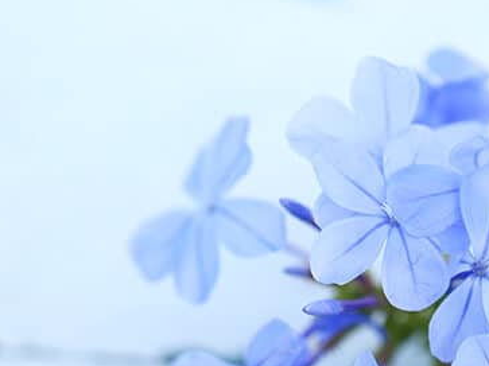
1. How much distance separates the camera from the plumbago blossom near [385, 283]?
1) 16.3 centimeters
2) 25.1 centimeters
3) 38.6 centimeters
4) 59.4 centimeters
2
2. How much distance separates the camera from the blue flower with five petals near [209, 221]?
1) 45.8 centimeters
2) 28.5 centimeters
2
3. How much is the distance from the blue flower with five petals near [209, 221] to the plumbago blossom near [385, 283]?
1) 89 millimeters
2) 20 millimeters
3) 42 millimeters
3
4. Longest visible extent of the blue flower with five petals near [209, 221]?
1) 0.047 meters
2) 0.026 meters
2
